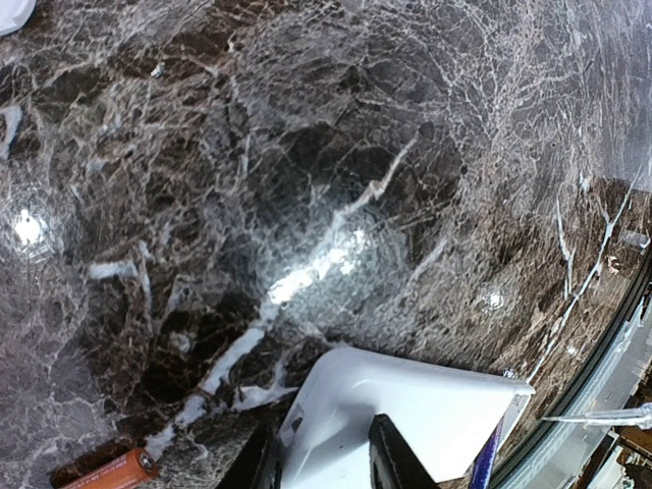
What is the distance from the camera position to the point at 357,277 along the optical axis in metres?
0.099

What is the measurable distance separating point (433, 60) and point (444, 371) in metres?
0.102

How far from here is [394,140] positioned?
9.3 centimetres

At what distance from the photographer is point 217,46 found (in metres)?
0.068

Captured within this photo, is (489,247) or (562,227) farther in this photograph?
(562,227)

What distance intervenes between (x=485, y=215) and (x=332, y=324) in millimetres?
68

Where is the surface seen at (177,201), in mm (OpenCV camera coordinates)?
(-31, -10, 73)

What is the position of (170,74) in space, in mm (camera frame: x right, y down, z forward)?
(-32, -37, 65)

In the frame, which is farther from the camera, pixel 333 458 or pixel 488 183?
pixel 488 183

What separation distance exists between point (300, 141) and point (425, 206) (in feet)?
0.147

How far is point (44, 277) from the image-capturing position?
0.207 feet

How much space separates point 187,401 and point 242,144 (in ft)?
0.228

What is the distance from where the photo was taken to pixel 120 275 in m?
0.071

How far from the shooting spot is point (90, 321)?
0.230ft

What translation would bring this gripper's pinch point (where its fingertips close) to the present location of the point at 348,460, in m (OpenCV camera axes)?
(0.007, 0.012, 0.001)

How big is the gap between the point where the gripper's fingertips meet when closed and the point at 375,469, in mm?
19

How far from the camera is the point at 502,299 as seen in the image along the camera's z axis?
0.442ft

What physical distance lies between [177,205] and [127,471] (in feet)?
0.248

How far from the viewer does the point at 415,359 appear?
0.119 metres

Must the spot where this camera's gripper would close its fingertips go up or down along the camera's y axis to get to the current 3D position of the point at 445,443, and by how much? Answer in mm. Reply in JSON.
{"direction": "down", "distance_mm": 24}

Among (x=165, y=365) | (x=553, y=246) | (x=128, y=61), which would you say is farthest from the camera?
(x=553, y=246)

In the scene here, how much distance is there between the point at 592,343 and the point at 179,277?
0.311 metres

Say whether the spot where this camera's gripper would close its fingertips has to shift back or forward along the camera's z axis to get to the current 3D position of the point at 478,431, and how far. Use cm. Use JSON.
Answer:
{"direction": "forward", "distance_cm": 3.3}

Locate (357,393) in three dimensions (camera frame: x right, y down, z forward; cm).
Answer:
(1.1, 4.0, 8.8)

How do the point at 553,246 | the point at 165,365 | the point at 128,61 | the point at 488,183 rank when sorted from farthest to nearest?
1. the point at 553,246
2. the point at 488,183
3. the point at 165,365
4. the point at 128,61

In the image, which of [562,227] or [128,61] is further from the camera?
[562,227]

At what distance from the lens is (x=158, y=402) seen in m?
0.082
